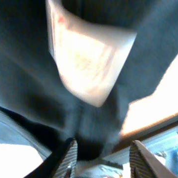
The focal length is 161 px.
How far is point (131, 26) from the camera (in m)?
0.116
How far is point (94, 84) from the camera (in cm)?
15.3
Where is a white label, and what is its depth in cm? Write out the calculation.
Position in the image: (86, 59)
Opposite edges: (48, 40), (120, 71)
Span in pixels = √((120 − 48)² + (71 − 40)²) = 78 px
True span ≈ 6.6 cm
Depth = focal length × true span / span in pixels = 161 × 6.6 / 78 = 13.6 cm
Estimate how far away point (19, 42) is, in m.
0.123
